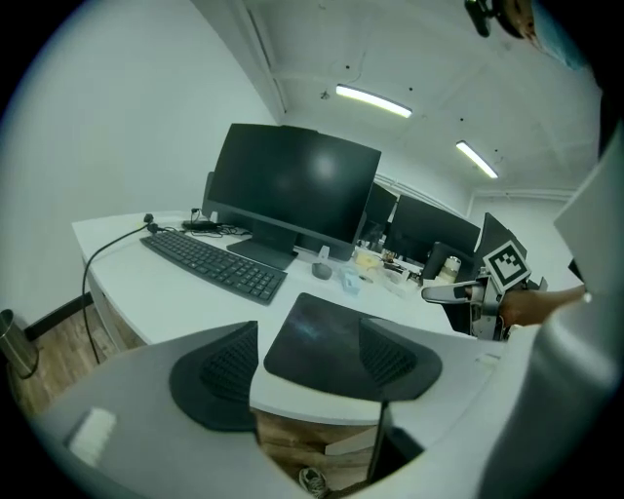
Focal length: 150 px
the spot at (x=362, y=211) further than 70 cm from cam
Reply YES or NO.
NO
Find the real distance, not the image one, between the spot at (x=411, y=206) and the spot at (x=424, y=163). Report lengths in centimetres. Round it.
approximately 321 cm
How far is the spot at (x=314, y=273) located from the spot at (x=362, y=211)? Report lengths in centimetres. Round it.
approximately 24 cm
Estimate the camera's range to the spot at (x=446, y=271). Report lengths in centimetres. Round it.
approximately 54 cm
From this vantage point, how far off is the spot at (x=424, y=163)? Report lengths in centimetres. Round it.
approximately 261 cm
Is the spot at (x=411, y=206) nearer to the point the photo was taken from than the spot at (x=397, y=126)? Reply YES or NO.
YES
